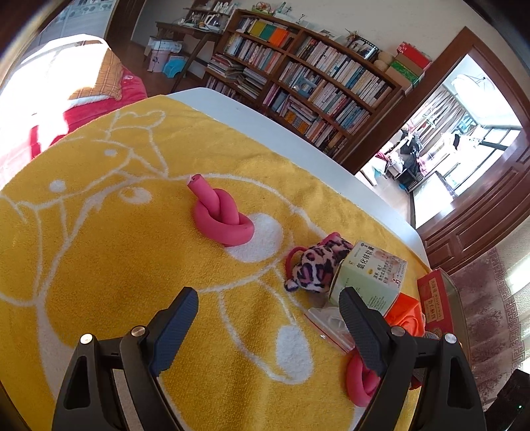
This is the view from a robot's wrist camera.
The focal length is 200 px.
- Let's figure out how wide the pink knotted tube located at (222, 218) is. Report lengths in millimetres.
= 43
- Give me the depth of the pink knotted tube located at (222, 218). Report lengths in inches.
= 6.9
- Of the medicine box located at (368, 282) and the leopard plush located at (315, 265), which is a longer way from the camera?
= leopard plush
